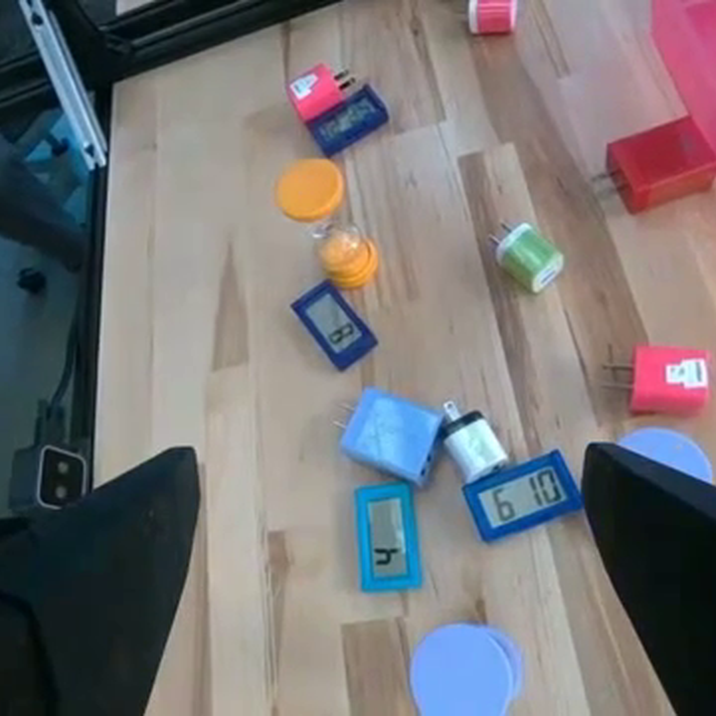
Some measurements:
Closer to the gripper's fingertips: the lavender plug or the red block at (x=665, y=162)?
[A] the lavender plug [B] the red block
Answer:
[A] the lavender plug
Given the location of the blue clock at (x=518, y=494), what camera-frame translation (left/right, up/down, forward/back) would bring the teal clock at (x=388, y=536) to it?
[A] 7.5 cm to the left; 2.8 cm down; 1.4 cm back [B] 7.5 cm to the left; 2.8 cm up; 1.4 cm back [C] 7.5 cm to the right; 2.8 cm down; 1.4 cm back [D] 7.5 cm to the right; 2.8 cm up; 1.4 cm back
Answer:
[D] 7.5 cm to the right; 2.8 cm up; 1.4 cm back
